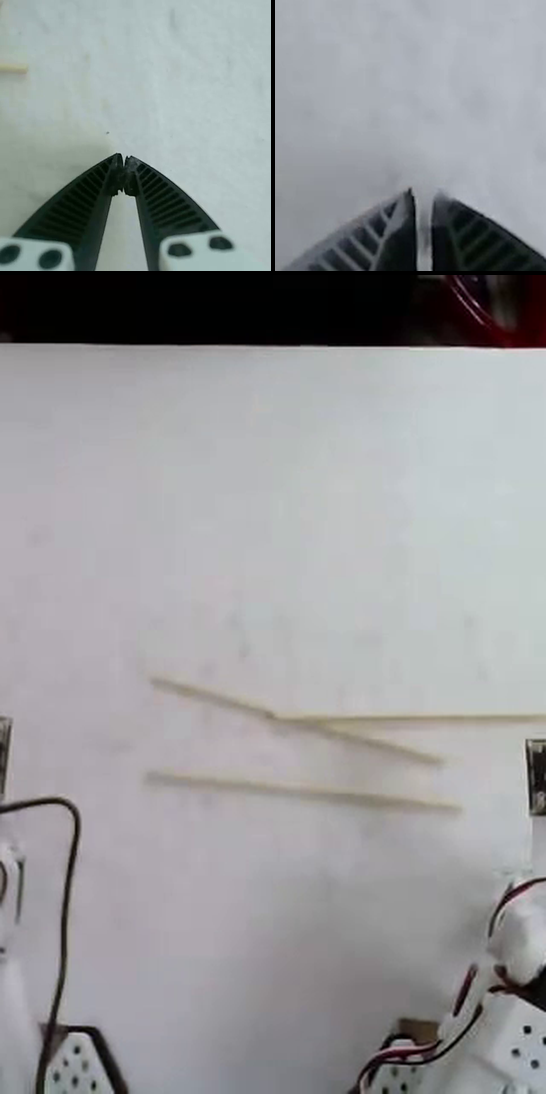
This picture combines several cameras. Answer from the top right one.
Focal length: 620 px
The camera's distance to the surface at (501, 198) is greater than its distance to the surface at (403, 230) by 5 centimetres.
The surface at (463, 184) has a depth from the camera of 17 centimetres.
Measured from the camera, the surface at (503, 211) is 17 centimetres away.
